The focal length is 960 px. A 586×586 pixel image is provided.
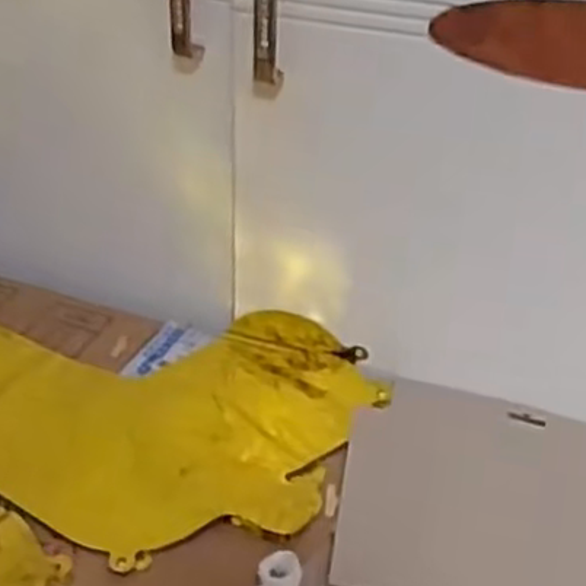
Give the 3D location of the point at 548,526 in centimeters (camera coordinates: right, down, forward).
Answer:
(17.1, 15.7, 66.2)

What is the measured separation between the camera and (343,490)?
0.643 meters

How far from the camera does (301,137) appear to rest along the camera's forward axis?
71.4 centimetres

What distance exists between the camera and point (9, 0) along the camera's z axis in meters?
0.822

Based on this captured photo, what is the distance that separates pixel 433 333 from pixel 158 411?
0.215 m

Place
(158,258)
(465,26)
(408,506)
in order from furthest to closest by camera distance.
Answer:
(158,258) > (408,506) > (465,26)

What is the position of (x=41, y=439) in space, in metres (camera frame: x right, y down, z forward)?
(-0.178, 0.104, 0.673)

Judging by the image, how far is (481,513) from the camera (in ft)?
2.191

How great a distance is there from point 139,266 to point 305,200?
8.03 inches

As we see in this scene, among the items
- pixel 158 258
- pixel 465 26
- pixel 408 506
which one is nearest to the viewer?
pixel 465 26

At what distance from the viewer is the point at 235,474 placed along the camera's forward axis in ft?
2.145

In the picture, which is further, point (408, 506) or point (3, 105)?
point (3, 105)

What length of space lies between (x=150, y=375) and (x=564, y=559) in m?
0.323

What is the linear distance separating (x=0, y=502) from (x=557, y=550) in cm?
36.5

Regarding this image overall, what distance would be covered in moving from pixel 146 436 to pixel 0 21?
0.403 m

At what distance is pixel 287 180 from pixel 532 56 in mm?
214

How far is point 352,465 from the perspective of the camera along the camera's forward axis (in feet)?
2.182

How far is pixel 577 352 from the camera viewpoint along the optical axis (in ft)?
2.324

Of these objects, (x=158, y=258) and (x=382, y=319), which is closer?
(x=382, y=319)

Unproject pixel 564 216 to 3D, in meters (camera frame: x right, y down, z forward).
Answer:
(0.191, -0.054, 0.696)

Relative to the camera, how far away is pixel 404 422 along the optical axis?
71.2 centimetres

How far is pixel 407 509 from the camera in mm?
658
